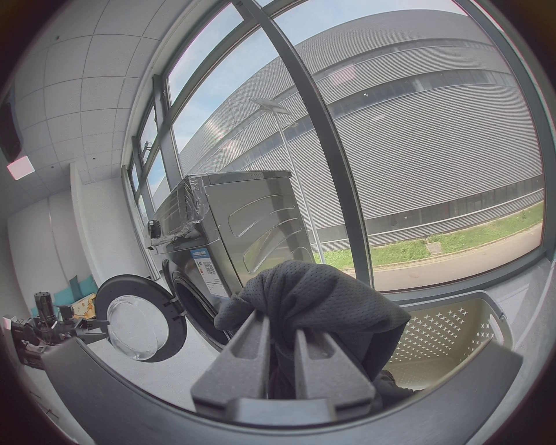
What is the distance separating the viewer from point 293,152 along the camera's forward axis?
74.5cm

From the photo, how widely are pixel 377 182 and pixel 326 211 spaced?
0.912 ft

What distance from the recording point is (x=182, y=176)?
1411 mm

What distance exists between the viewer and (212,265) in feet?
0.780

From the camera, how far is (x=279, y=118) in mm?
732

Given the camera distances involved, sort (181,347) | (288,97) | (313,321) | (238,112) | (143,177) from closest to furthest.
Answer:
(313,321) → (181,347) → (288,97) → (238,112) → (143,177)

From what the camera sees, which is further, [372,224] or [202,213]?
[372,224]

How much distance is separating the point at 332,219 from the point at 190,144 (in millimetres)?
1426

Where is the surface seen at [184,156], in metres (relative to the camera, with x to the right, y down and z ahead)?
(-0.973, -0.672, 1.315)

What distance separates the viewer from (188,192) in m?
0.223

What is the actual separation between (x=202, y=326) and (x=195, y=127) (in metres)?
1.503

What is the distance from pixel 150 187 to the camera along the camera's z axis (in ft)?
6.960

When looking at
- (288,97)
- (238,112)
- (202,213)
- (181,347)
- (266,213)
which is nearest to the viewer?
(202,213)

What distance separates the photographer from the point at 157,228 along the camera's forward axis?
349 millimetres

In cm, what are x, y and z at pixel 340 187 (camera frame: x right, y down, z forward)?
(25.1, -13.8, 57.6)

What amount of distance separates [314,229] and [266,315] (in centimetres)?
76.0

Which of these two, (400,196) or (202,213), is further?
(400,196)

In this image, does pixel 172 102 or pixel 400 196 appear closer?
pixel 400 196

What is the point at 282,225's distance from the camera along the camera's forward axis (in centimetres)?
43.0

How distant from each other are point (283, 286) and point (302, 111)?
84.1 centimetres

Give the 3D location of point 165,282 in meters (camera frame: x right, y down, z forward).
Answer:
(-0.511, 0.273, 0.550)

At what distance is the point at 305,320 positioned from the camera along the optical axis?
6.6cm

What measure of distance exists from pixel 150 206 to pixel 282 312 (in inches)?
124.73
